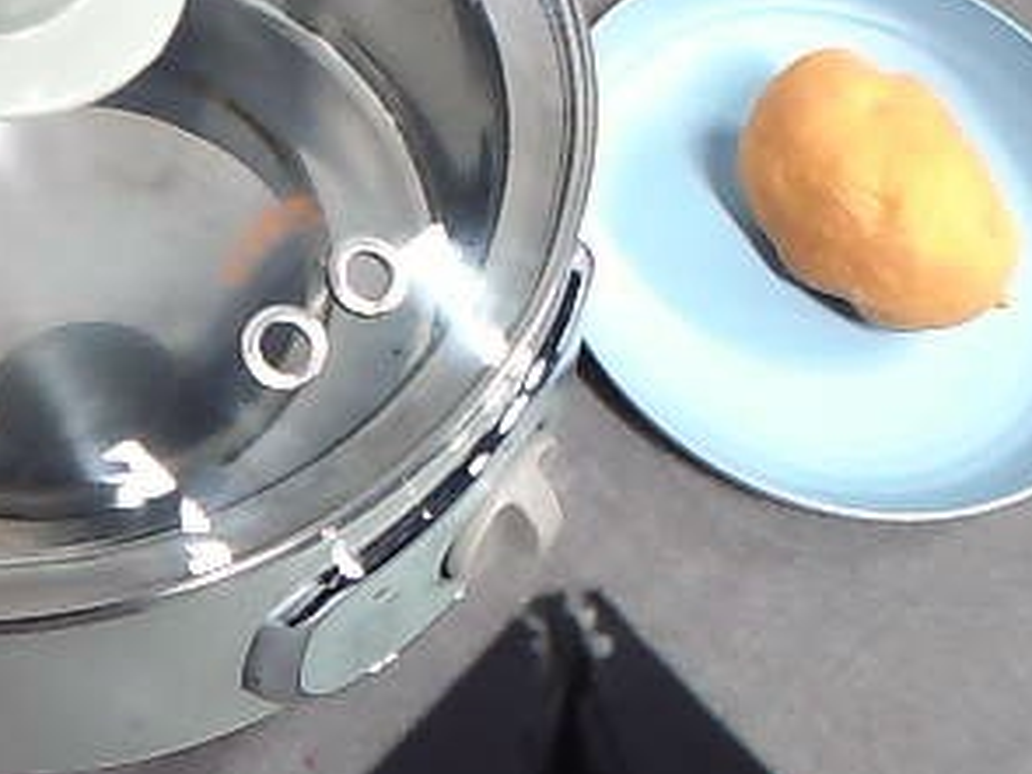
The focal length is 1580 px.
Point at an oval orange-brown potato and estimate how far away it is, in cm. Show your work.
Pixel: (879, 208)
Opposite edges: (804, 57), (937, 323)
Apparent size = √((937 - 804)² + (323 - 57)²) = 297 px
Physical size ≈ 8.9 cm
Distance = focal length · physical size / apparent size = 1580 · 8.9 / 297 = 47.3 cm
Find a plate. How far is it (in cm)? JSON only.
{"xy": [834, 411], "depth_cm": 47.5}
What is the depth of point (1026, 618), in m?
0.462
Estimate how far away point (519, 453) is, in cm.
34.2
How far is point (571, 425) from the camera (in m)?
0.464
